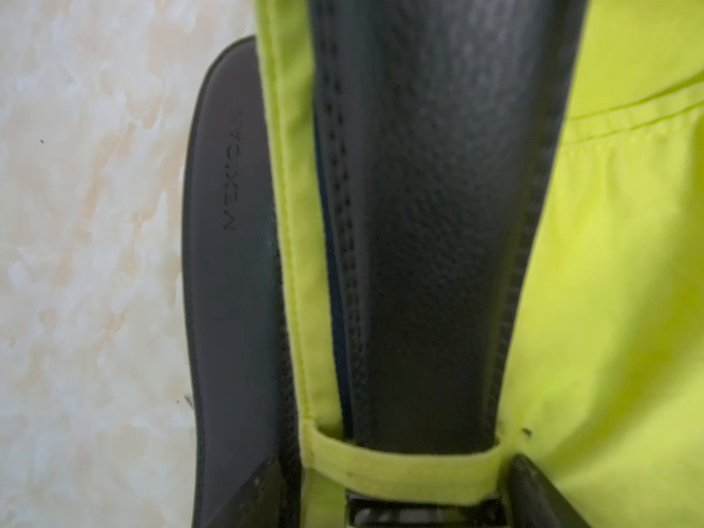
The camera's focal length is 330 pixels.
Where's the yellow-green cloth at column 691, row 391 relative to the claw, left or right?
Right.
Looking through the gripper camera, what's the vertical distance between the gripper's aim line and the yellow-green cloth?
1.1 inches up.
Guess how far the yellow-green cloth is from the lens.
3.4 inches.
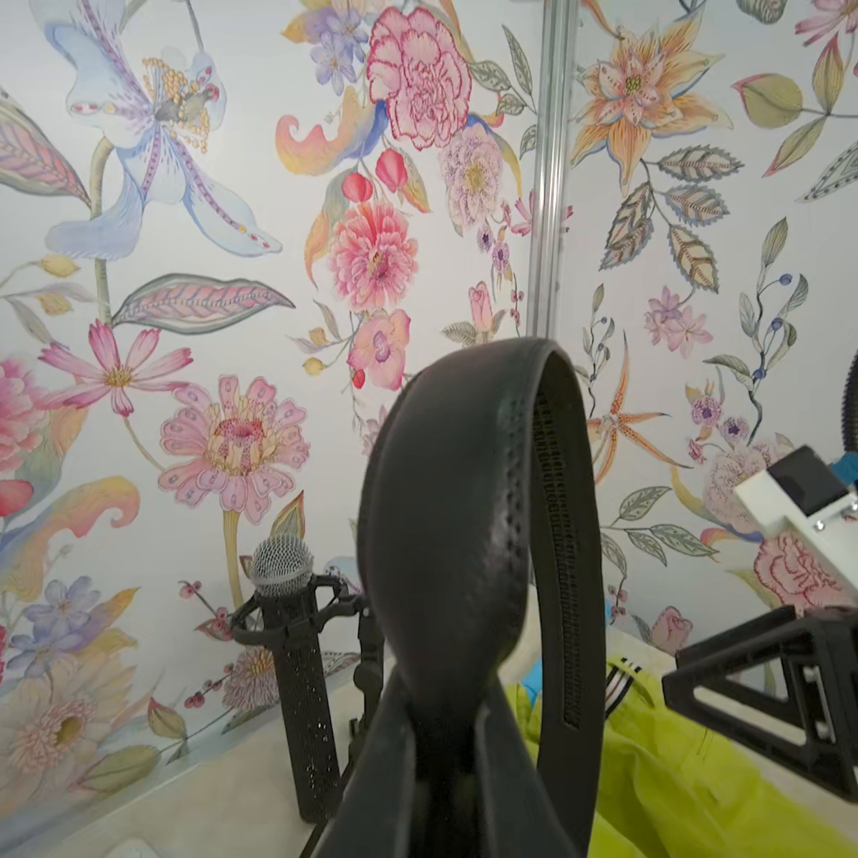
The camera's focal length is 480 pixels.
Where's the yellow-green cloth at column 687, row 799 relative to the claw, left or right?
Right.
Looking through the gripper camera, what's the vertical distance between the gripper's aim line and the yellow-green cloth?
10.9 inches down.
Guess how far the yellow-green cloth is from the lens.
12.9 inches.
